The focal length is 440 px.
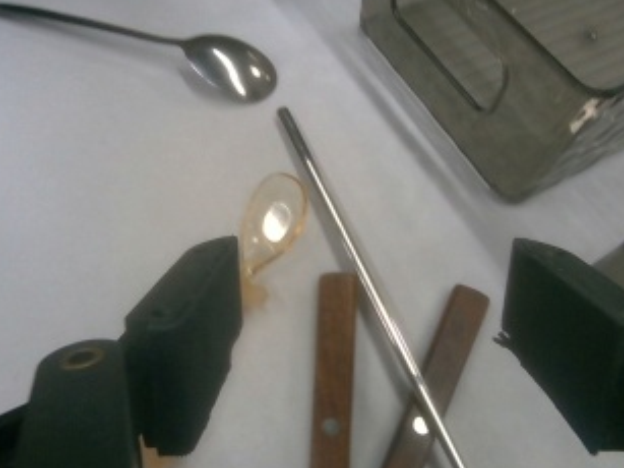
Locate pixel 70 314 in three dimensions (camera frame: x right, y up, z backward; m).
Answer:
(-0.100, -0.033, -0.187)

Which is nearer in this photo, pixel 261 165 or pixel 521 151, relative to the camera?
pixel 521 151

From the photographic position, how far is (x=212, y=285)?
0.082m

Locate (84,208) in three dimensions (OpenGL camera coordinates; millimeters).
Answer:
(-106, 12, -210)

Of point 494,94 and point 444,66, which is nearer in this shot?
point 494,94

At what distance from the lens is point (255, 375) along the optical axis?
0.177m

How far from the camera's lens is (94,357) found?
67 mm

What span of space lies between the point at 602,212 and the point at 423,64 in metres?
0.117

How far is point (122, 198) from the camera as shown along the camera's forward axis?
0.698 feet

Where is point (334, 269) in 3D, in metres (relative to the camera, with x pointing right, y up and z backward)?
(0.010, -0.016, -0.198)

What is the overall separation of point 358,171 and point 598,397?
0.165m

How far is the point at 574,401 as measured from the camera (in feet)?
0.248

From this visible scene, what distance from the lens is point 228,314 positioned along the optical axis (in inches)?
3.56

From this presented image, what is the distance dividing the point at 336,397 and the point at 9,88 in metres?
0.234

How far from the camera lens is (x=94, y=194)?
0.701 feet

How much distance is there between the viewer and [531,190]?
0.206 m

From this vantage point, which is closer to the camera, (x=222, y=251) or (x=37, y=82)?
(x=222, y=251)

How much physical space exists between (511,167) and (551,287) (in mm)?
131

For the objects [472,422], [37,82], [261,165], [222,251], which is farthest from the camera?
[37,82]

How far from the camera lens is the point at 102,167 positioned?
0.221m

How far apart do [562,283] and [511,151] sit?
130 mm

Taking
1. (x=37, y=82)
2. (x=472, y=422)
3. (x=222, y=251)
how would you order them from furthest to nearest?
(x=37, y=82) > (x=472, y=422) > (x=222, y=251)

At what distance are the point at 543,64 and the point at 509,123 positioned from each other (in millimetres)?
33
